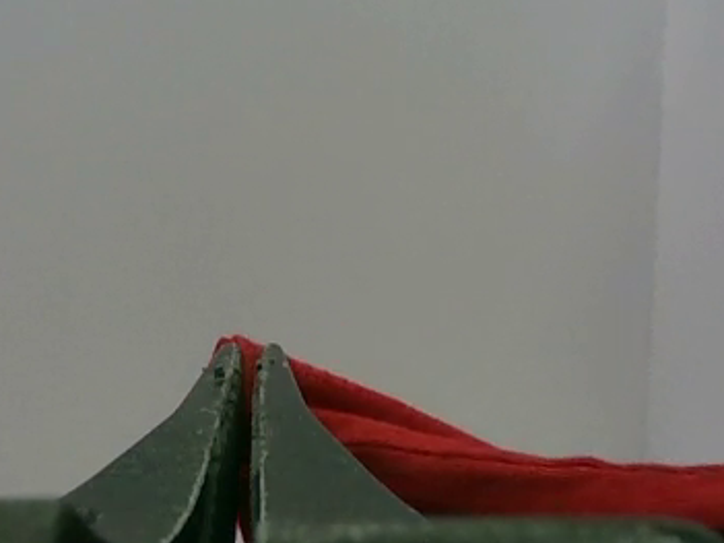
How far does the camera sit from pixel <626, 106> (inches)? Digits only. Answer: 37.6
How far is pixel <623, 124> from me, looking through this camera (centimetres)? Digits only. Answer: 96.1
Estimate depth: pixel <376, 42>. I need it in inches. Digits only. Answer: 28.5
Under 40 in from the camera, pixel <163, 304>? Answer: Yes.
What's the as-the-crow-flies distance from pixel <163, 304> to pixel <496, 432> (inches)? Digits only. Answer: 17.9
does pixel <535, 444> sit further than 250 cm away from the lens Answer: No.
